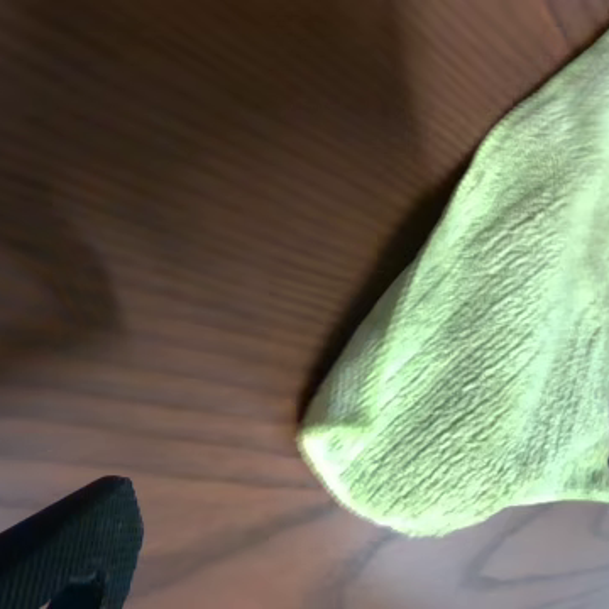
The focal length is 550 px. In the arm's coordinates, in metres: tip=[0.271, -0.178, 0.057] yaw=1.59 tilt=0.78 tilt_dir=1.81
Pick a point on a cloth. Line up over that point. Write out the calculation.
Cloth: pixel (533, 339)
Where the gripper would land: (193, 378)
Offset right in the image ≈ 0.122 m
Offset up in the image ≈ -0.011 m, after correcting for the viewing angle (in raw pixels, the point is above the landing spot)
Image right, in the arm's axes = (cos(yaw), sin(yaw)) = (cos(1.59), sin(1.59)) = (-0.019, 1.000)
Image up, in the arm's axes = (-sin(yaw), cos(yaw)) = (-1.000, -0.019)
Move = offset right × image right + offset up × image up = 0.122 × (-0.019, 1.000) + (-0.011) × (-1.000, -0.019) = (0.009, 0.122) m
New position = tip + move = (0.271, -0.178) + (0.009, 0.122) = (0.280, -0.056) m
Distance to move = √(0.009² + 0.122²) = 0.122 m
Lined up to begin with (within 0.02 m)? 0.122 ≥ 0.02, so no
